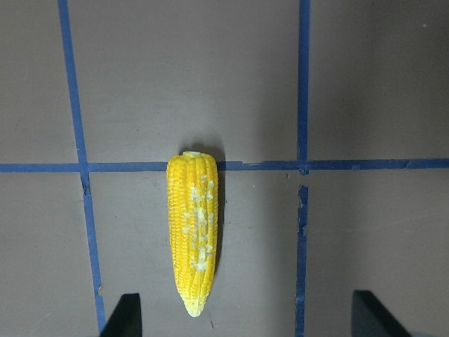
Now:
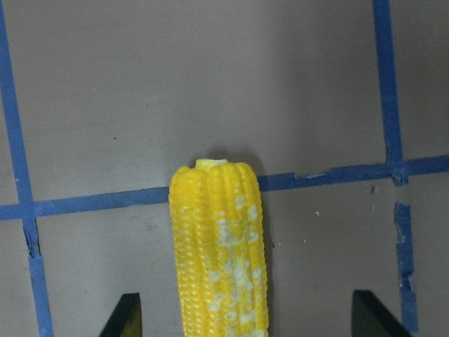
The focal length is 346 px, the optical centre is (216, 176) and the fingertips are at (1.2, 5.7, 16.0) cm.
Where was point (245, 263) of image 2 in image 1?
[204, 210]
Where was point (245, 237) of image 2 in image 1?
[204, 197]
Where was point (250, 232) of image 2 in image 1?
[208, 195]
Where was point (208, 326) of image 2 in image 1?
[182, 240]
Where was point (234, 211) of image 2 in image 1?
[199, 183]
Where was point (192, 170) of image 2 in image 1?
[179, 158]
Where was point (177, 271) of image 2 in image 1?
[168, 211]
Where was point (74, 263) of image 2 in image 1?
[110, 200]
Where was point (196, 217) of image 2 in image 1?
[179, 184]
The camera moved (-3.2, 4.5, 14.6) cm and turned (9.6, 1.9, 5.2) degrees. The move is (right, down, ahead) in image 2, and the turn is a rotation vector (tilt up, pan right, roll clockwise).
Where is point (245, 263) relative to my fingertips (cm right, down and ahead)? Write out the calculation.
In image 1: (204, 210)
Lens distortion: small
Without the rotation = (204, 210) rotated by (-9.6, -1.9, -5.2) degrees = (198, 272)
Shift in x = 198 − 245 = -47 px
Pixels from centre = 198 − 216 = -18 px
Depth = (focal length × move right − pixels from centre × move ahead) / shift = (346 × (-3.2) − (-18) × 14.6) / (-47) = (-1107.2 − (-262.8)) / (-47) = -844.4 / (-47) = 18.0 cm
Right of the camera = (x − centre x) × depth / focal length = (245 − 216) × 18.0 / 346 = 1.5 cm
Down from the camera = (y − centre y) × depth / focal length = (263 − 176) × 18.0 / 346 = 4.5 cm
From the fingertips = (right, down, depth) − fingertips = (1.5, 4.5, 18.0) − (1.2, 5.7, 16.0) = (0.3, -1.2, 2.0) cm
Between the fingers? no
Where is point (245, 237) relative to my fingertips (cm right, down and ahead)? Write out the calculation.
In image 1: (204, 197)
Lens distortion: small
Without the rotation = (204, 197) rotated by (-9.6, -1.9, -5.2) degrees = (197, 258)
Shift in x = 197 − 245 = -48 px
Pixels from centre = 197 − 216 = -19 px
Depth = (focal length × move right − pixels from centre × move ahead) / shift = (346 × (-3.2) − (-19) × 14.6) / (-48) = (-1107.2 − (-277.4)) / (-48) = -829.8 / (-48) = 17.3 cm
Right of the camera = (x − centre x) × depth / focal length = (245 − 216) × 17.3 / 346 = 1.5 cm
Down from the camera = (y − centre y) × depth / focal length = (237 − 176) × 17.3 / 346 = 3.0 cm
From the fingertips = (right, down, depth) − fingertips = (1.5, 3.0, 17.3) − (1.2, 5.7, 16.0) = (0.3, -2.7, 1.3) cm
Between the fingers? no
